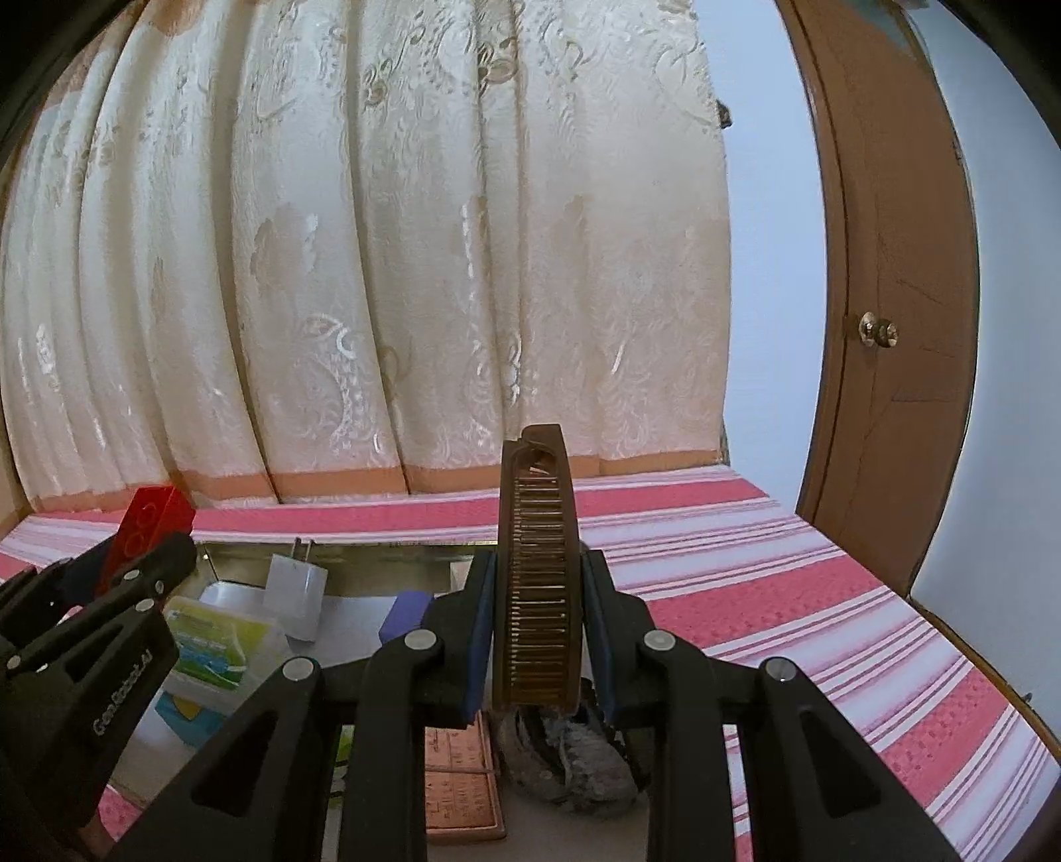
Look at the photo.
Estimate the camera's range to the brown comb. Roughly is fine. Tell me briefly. The camera is 12 cm from the brown comb.
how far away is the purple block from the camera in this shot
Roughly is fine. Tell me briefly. Roughly 19 cm from the viewpoint.
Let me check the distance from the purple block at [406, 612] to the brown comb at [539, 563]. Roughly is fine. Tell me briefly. ~11 cm
